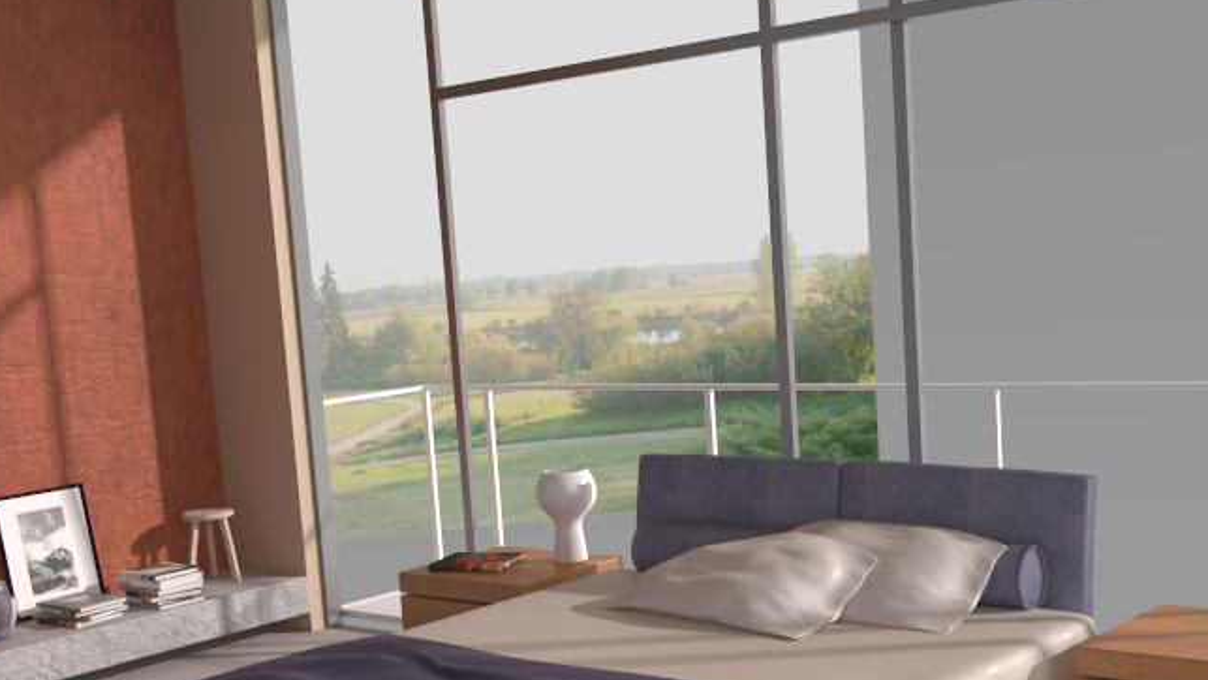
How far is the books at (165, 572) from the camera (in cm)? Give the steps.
Edges: (117, 580), (203, 571)
Actual size ~ 39.3 cm
Apparent size = sqrt((203 - 117)**2 + (580 - 571)**2) = 86 px
Focal length ~ 1670 px
Depth = focal length * actual size / apparent size = 1670 * 39.3 / 86 = 763.2 cm
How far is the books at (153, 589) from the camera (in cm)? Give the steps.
Edges: (126, 594), (204, 582)
Actual size ~ 35.9 cm
Apparent size = sqrt((204 - 126)**2 + (594 - 582)**2) = 79 px
Depth = focal length * actual size / apparent size = 1670 * 35.9 / 79 = 758.9 cm
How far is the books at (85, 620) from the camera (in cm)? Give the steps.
Edges: (37, 622), (122, 617)
Actual size ~ 37.2 cm
Apparent size = sqrt((122 - 37)**2 + (622 - 617)**2) = 85 px
Depth = focal length * actual size / apparent size = 1670 * 37.2 / 85 = 730.9 cm
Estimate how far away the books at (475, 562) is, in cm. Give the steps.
Edges: (433, 562), (521, 562)
Actual size ~ 33.0 cm
Apparent size = 521 - 433 = 88 px
Depth = focal length * actual size / apparent size = 1670 * 33.0 / 88 = 626.2 cm
